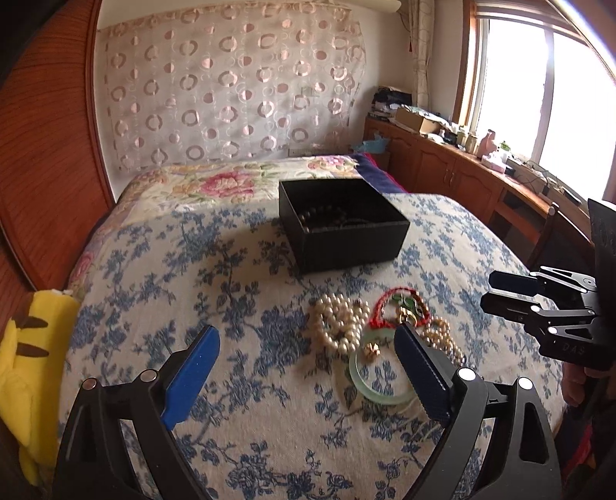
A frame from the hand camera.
Looking through the camera, the spot at 339,149 is about 6.9 feet away.
The bed cover at 230,269 sits 0.8 feet from the camera.
The direct distance between the black open box at 346,239 and the spot at 356,122 works out to 7.3 feet.
Measured from the camera, the black open box at 346,239 is 0.8 feet away.
Comparing the cluttered wooden cabinet at 462,169 with the spot at 399,343, the nearer to the camera is the spot at 399,343.
